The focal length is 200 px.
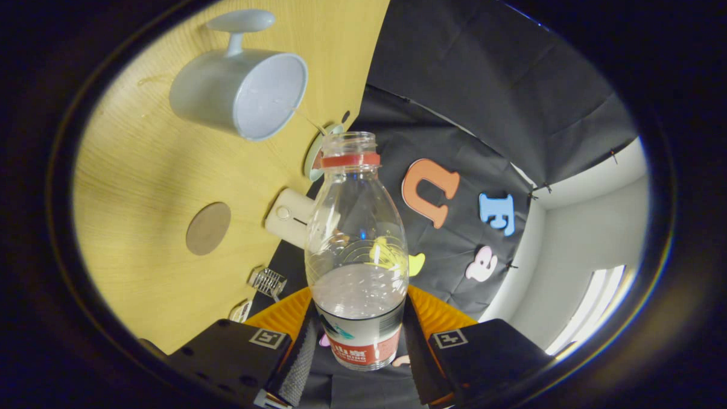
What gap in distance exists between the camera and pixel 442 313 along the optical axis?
8.9 cm

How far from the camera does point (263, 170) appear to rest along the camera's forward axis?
1.221 feet

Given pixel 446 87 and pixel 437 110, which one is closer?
pixel 446 87

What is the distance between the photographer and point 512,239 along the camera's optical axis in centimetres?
109.7

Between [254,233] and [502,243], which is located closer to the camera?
[254,233]

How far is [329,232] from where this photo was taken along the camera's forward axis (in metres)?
0.096

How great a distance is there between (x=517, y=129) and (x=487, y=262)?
0.947 meters

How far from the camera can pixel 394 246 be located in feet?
0.320

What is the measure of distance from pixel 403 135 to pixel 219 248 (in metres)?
0.923

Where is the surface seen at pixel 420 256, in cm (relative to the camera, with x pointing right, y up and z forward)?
(27.7, -29.0, 90.6)

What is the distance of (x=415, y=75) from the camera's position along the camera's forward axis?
2.432 ft

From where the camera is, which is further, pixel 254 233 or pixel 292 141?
pixel 254 233

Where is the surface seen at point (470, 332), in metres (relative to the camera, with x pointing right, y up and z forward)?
(0.049, -0.067, 0.061)

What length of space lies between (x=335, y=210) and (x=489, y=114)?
3.735ft

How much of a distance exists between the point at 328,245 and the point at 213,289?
487mm

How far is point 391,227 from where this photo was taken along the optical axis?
3.89 inches

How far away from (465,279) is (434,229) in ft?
1.465

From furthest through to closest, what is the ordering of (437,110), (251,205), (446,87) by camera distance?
(437,110), (446,87), (251,205)

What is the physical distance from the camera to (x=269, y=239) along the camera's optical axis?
2.030 feet

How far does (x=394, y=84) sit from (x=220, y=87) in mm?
1020

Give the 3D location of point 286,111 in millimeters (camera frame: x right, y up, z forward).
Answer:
(-61, 86, 134)

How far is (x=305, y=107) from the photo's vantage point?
37.4 centimetres

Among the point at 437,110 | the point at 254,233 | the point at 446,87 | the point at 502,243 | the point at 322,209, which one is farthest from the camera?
the point at 502,243
